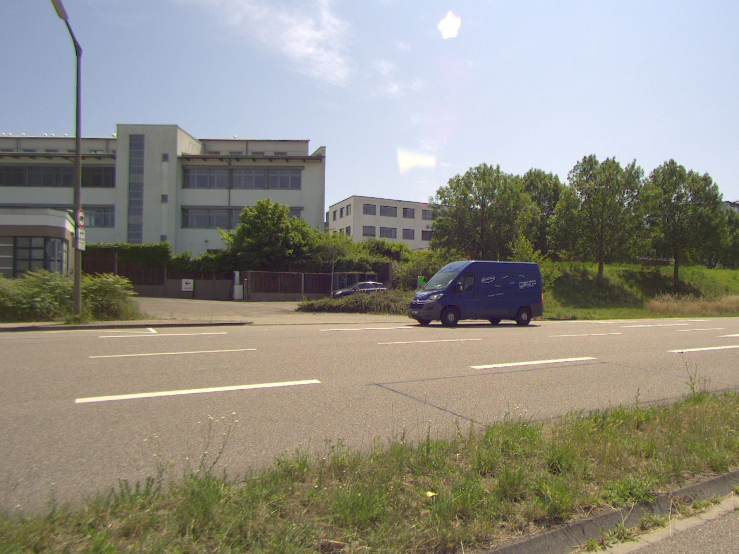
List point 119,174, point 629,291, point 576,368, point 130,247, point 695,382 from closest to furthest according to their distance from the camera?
point 695,382, point 576,368, point 629,291, point 130,247, point 119,174

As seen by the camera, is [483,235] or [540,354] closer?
[540,354]

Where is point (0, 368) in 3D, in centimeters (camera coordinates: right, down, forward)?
(-563, 135, 796)

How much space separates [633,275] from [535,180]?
12.8m

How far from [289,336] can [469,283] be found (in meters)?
8.26

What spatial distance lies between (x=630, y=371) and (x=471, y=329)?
7.04 meters

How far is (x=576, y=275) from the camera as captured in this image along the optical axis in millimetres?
38894

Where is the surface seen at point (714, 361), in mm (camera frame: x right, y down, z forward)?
(6685, 1567, 9129)

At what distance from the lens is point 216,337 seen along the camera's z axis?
39.4 feet

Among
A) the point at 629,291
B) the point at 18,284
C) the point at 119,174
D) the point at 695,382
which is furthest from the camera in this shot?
the point at 119,174

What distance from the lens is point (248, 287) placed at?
36.5 meters

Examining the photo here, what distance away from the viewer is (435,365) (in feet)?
27.5

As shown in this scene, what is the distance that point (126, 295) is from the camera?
1881 centimetres

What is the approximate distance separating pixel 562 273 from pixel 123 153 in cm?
4356

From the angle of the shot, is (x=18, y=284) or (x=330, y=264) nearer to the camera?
(x=18, y=284)

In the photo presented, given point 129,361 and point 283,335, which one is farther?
point 283,335

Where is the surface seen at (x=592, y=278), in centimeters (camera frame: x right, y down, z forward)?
(1820, 8, 3904)

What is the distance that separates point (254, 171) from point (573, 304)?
35452 mm

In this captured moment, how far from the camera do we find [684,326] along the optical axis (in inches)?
662

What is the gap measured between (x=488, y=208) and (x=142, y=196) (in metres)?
34.6

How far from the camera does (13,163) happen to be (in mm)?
53707

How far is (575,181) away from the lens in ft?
121

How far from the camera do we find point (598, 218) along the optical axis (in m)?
38.8
